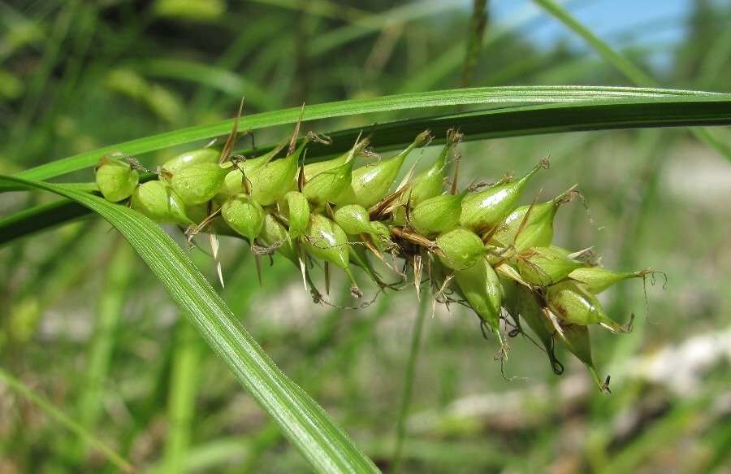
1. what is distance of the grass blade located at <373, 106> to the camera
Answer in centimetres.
about 4.8 centimeters
